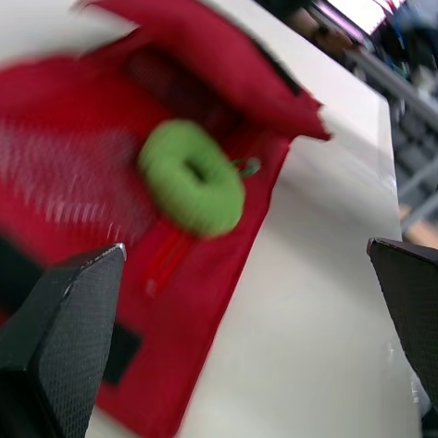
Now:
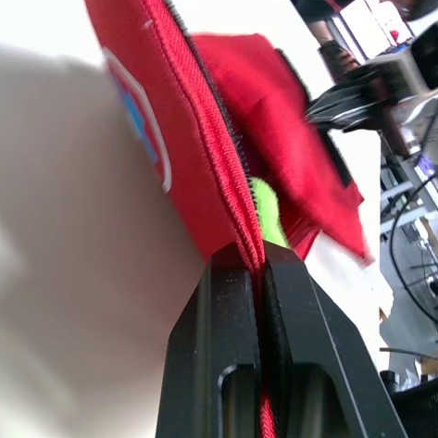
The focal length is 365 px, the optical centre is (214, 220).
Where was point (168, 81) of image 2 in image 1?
moved
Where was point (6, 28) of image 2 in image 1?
out of view
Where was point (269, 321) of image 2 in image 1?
on the gripper
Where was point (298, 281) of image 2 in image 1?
on the gripper
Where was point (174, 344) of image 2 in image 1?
on the gripper
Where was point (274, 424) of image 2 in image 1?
on the gripper
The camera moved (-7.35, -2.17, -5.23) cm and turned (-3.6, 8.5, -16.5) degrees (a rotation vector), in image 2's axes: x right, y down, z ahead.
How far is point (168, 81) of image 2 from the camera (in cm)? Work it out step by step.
In image 1: it moved, so can't triangulate
Estimated depth ≈ 7.9 cm
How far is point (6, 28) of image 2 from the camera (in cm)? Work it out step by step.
In image 1: out of view, so can't triangulate
Estimated depth ≈ 16.4 cm
